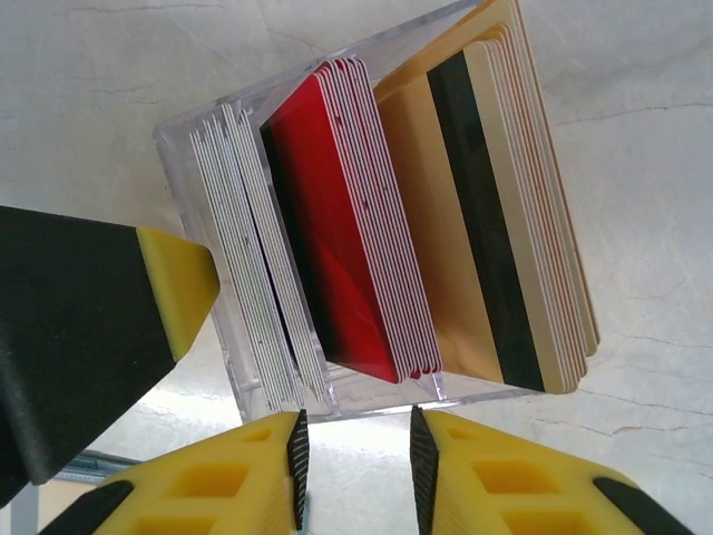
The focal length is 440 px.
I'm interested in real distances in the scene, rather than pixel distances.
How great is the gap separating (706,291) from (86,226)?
210 mm

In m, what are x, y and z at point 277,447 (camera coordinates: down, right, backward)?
(0.030, -0.012, -0.073)

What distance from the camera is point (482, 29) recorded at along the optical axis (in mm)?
98

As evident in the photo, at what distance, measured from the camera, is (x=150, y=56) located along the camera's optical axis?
6.96 inches

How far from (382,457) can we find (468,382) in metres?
0.050

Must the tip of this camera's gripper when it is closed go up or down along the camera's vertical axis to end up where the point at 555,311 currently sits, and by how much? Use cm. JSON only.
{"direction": "up", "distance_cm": 2.5}

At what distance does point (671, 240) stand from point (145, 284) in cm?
18.4

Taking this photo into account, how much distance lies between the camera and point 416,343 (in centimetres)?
11.1

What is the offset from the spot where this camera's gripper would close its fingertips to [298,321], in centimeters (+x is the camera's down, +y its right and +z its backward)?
(-2.1, -1.6, -2.6)

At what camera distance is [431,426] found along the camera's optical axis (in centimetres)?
8.0

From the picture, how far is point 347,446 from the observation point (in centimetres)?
19.2

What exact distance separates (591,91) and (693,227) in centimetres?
6.5

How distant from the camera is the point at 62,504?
202mm

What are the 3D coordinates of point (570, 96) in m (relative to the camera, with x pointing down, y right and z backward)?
(-0.065, 0.083, -0.163)

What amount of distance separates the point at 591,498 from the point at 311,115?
9.8 cm

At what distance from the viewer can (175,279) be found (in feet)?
0.382

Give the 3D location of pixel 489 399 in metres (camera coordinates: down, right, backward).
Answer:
(0.054, 0.058, -0.182)

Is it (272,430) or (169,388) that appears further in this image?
(169,388)

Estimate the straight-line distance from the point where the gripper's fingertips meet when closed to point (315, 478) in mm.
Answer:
119

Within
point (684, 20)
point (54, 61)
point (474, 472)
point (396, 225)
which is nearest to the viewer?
point (474, 472)

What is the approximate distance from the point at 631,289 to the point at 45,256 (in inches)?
7.54

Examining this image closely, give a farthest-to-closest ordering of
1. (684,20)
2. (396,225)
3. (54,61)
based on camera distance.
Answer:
(54,61) > (684,20) > (396,225)

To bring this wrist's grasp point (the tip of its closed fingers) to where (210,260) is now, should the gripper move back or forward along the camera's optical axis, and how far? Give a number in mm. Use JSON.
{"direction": "forward", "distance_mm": 51}

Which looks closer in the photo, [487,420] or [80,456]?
[487,420]

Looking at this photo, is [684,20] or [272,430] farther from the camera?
[684,20]

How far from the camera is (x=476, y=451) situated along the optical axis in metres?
0.070

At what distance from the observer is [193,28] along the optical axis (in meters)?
0.174
